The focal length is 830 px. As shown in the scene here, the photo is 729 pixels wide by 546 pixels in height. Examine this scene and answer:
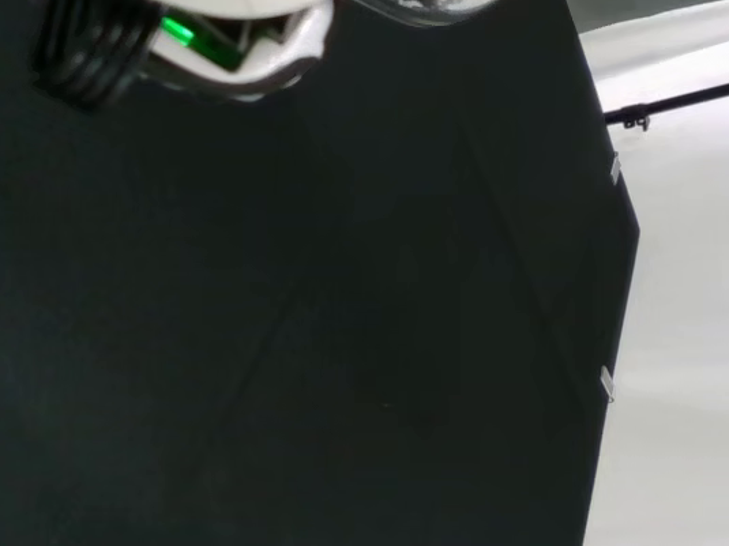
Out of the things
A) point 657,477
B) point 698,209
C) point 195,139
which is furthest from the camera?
point 698,209

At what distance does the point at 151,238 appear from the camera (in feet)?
1.237

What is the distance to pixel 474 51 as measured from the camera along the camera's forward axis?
2.256ft

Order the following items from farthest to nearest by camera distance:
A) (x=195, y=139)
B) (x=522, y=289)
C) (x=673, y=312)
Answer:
1. (x=673, y=312)
2. (x=522, y=289)
3. (x=195, y=139)

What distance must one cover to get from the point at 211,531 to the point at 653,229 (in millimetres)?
799

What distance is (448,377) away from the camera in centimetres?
61.0

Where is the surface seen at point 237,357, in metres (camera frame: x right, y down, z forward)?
(-0.064, 0.043, 0.420)

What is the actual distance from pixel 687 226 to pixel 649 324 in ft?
0.513

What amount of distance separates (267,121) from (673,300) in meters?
0.655

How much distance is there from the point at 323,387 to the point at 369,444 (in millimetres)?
61

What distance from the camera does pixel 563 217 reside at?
0.840 meters

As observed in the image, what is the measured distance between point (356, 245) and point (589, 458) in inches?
17.83

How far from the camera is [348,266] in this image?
1.670 feet

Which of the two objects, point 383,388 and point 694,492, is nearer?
point 383,388

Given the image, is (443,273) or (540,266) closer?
(443,273)

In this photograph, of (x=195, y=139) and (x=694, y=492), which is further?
(x=694, y=492)

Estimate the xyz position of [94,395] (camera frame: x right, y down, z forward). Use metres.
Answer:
(-0.111, 0.051, 0.345)

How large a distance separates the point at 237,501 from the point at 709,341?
2.119 feet

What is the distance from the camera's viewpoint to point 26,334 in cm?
32.1

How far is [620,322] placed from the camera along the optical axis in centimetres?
97.7

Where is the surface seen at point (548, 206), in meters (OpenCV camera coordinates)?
(0.178, -0.065, 0.809)

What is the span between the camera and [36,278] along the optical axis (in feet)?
1.068

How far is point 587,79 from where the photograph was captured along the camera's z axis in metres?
0.943
